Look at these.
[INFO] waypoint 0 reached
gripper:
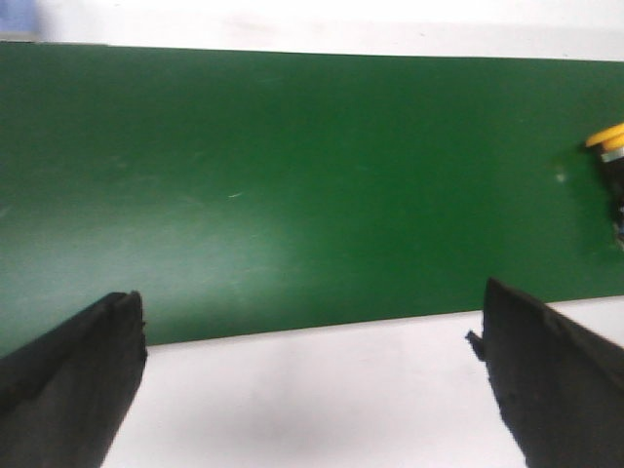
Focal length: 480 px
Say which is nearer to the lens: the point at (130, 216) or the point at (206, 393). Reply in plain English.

Of the point at (130, 216) and the point at (206, 393), the camera is closer to the point at (130, 216).

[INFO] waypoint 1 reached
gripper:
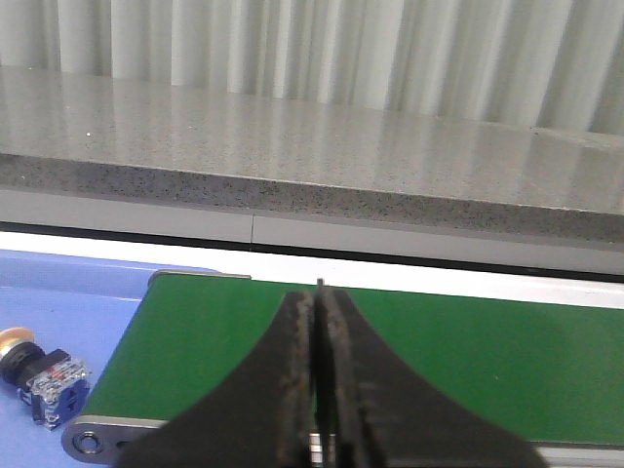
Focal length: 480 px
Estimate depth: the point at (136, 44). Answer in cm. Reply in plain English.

From the viewpoint of this photo, the point at (136, 44) is 102.7 centimetres away.

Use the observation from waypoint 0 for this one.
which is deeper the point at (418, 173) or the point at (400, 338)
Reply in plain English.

Of the two, the point at (418, 173) and the point at (400, 338), the farther is the point at (400, 338).

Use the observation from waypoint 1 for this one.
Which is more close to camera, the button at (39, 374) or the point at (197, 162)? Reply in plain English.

Of the button at (39, 374) and the point at (197, 162), nearest the camera position is the button at (39, 374).

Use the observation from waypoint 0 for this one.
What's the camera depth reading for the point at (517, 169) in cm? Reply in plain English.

The point at (517, 169) sits 27.5 centimetres from the camera.

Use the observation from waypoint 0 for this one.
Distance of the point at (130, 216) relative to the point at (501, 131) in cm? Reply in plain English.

Between the point at (501, 131) and the point at (130, 216), the distance is 20.7 centimetres.

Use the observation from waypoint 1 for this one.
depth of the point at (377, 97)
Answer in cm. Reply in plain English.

From the lens, the point at (377, 97) is about 103.4 centimetres away.

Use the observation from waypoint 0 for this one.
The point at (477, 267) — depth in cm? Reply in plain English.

The distance from the camera to the point at (477, 267) is 25.8 centimetres.

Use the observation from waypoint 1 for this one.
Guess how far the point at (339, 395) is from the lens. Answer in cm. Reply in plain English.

The point at (339, 395) appears at a camera distance of 7.2 centimetres.

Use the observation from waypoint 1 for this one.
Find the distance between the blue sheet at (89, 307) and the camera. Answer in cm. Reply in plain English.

The distance from the camera to the blue sheet at (89, 307) is 44.1 centimetres.

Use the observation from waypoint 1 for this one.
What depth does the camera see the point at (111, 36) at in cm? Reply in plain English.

The distance from the camera to the point at (111, 36) is 101.3 centimetres.

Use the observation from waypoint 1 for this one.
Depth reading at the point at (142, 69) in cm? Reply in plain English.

The point at (142, 69) has a depth from the camera of 105.0 centimetres.

